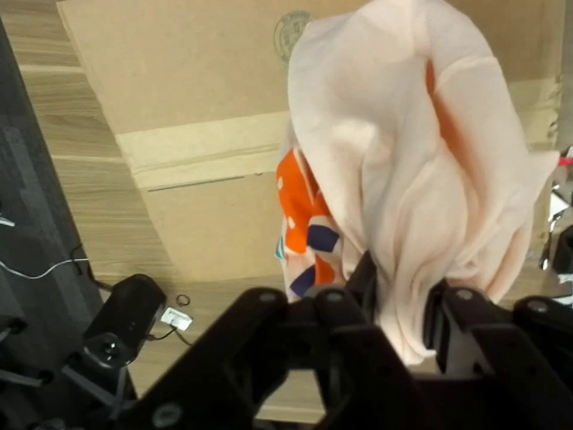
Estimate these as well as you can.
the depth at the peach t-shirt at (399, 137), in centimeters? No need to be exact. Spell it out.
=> fifteen centimetres
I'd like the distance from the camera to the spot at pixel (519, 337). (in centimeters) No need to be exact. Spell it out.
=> ten centimetres
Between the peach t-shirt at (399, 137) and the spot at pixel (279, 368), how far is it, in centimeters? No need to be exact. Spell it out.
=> nine centimetres
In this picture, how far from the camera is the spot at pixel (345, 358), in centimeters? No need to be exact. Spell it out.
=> ten centimetres
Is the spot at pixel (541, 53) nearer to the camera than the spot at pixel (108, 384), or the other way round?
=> the spot at pixel (541, 53)
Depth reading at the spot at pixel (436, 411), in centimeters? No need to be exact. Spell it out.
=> eight centimetres
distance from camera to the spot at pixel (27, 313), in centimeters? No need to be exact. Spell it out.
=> two hundred nineteen centimetres
